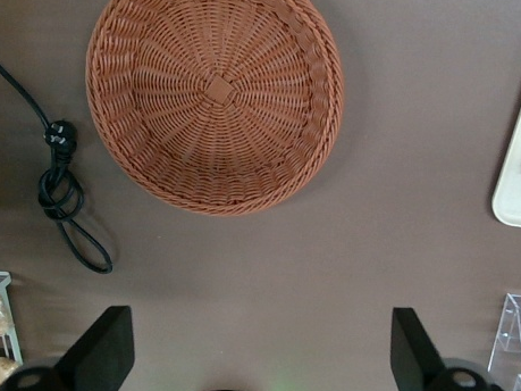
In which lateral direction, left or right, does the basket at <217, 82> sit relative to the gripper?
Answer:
I'd say left.
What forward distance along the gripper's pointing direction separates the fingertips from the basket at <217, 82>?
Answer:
Roughly 380 millimeters ahead of the tips.
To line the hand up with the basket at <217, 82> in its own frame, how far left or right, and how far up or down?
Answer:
Shift 81 millimeters left and 98 millimeters up.
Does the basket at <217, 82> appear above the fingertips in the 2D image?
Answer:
Yes.
